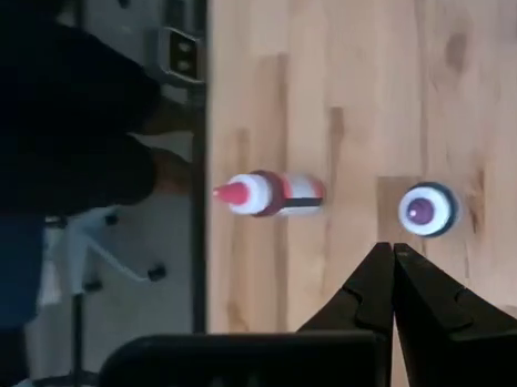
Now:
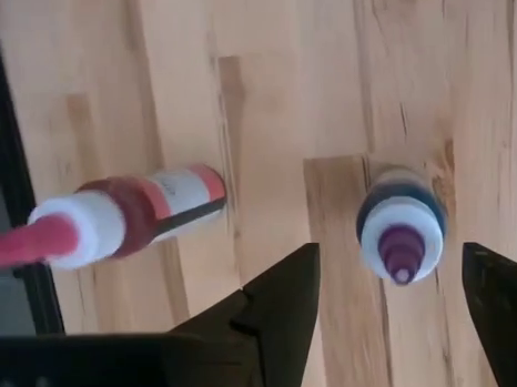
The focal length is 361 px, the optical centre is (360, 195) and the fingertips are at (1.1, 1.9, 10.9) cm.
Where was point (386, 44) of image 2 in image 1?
[439, 101]
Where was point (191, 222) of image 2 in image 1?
[301, 207]
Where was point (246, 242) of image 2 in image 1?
[334, 232]
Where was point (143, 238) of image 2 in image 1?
[277, 206]
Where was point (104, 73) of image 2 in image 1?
[261, 116]
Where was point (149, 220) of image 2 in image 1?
[282, 196]
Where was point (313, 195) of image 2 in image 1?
[381, 202]
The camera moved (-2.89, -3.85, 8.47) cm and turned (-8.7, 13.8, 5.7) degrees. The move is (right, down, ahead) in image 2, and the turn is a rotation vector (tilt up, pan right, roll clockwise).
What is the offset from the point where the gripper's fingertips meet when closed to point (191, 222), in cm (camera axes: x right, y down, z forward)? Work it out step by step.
Match in image 1: (301, 207)
Lens distortion: small
Corrected for the turn = (301, 207) rotated by (8.7, -13.8, -5.7) degrees = (204, 162)
Shift in y = 162 - 222 = -60 px
Pixels from centre = 162 - 195 = -33 px
Depth = (focal length · move down - pixels from centre · move ahead) / shift = (361 · (-3.85) - (-33) · 8.47) / (-60) = (-1389.85 - (-279.51)) / (-60) = -1110.34 / (-60) = 18.5 cm
Right of the camera = (x - centre x) · depth / focal length = (191 - 360) · 18.5 / 361 = -8.7 cm
Down from the camera = (y - centre y) · depth / focal length = (222 - 195) · 18.5 / 361 = 1.4 cm
From the fingertips = (right, down, depth) - fingertips = (-8.7, 1.4, 18.5) - (1.1, 1.9, 10.9) = (-9.8, -0.5, 7.6) cm
Is that point where the fingertips would close? no
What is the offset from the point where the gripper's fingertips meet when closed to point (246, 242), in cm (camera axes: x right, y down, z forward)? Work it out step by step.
Match in image 1: (334, 232)
Lens distortion: small
Corrected for the turn = (334, 232) rotated by (8.7, -13.8, -5.7) degrees = (245, 184)
Shift in y = 184 - 242 = -58 px
Pixels from centre = 184 - 195 = -11 px
Depth = (focal length · move down - pixels from centre · move ahead) / shift = (361 · (-3.85) - (-11) · 8.47) / (-58) = (-1389.85 - (-93.17)) / (-58) = -1296.68 / (-58) = 22.4 cm
Right of the camera = (x - centre x) · depth / focal length = (246 - 360) · 22.4 / 361 = -7.1 cm
Down from the camera = (y - centre y) · depth / focal length = (242 - 195) · 22.4 / 361 = 2.9 cm
From the fingertips = (right, down, depth) - fingertips = (-7.1, 2.9, 22.4) - (1.1, 1.9, 10.9) = (-8.2, 1.0, 11.5) cm
Is that point where the fingertips would close? no
